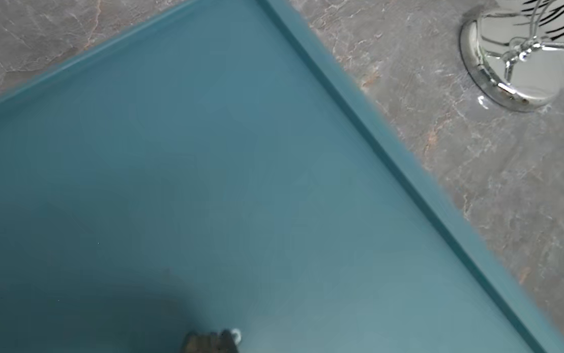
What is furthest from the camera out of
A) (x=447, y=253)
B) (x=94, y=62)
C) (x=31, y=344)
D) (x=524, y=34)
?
(x=524, y=34)

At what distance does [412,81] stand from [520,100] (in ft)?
0.500

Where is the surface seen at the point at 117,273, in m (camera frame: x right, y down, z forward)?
(-0.050, 0.028, 0.097)

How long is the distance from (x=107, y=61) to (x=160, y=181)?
0.147 feet

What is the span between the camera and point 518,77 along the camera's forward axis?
53.5 cm

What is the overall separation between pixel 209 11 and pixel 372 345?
12.1 cm

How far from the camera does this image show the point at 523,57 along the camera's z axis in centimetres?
54.7

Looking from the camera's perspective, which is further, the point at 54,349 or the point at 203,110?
the point at 203,110

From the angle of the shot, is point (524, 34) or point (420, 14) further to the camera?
point (524, 34)

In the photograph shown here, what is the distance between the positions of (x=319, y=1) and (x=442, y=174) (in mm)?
253

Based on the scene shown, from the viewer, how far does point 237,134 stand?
0.119m

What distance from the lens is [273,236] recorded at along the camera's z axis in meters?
0.115

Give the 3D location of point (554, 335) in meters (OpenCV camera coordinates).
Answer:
(0.083, 0.046, 0.133)

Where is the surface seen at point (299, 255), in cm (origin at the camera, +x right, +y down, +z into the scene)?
(0.4, 2.4, 11.6)

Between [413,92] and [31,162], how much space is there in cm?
46.3

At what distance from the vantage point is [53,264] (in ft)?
0.299

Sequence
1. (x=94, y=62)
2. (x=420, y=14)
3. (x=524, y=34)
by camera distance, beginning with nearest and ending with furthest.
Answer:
(x=94, y=62)
(x=420, y=14)
(x=524, y=34)

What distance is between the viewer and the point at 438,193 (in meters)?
0.131

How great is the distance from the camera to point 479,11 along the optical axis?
0.570 metres

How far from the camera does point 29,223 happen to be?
9.1 centimetres

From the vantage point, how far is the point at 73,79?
0.337 feet

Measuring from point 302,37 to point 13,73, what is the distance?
315mm

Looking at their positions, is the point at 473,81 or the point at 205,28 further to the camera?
the point at 473,81
